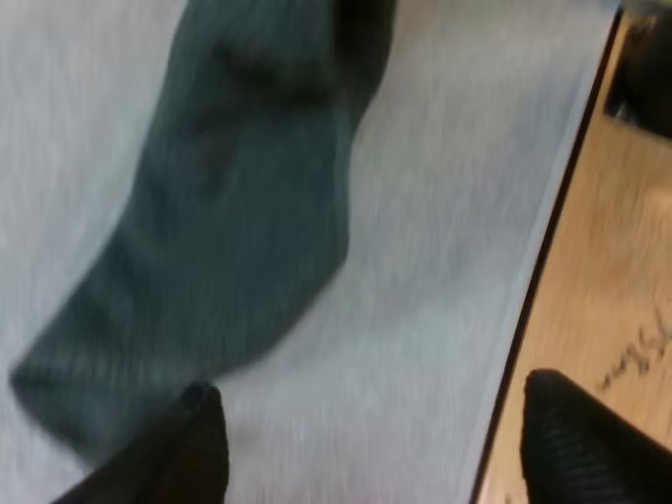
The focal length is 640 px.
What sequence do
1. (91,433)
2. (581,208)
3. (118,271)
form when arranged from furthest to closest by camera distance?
(581,208), (118,271), (91,433)

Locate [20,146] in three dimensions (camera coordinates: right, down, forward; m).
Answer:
(-0.194, -0.069, 0.380)

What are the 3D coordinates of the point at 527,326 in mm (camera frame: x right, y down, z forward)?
(104, 36, 372)

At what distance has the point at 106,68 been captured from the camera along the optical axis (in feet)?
1.310

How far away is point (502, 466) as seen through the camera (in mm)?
344

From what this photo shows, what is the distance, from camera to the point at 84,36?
0.404 meters

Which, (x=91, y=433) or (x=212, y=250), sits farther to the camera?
(x=212, y=250)

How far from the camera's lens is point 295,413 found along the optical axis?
34.7cm

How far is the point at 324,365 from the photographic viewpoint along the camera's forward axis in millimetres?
357

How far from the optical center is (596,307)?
38.0 cm

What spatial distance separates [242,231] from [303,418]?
10.8cm

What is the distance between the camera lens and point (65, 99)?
1.283ft

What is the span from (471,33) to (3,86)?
0.299 metres

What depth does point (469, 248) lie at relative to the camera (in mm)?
386

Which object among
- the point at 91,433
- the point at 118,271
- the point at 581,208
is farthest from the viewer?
the point at 581,208

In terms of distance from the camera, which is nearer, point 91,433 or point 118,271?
point 91,433

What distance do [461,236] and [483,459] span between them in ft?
0.422

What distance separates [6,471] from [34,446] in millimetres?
18

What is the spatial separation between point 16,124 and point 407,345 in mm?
266

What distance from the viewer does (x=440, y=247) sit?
38.5cm

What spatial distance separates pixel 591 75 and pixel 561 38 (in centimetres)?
3.4

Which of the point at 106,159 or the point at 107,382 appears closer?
the point at 107,382

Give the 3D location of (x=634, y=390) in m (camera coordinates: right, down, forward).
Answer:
(0.162, 0.072, 0.365)
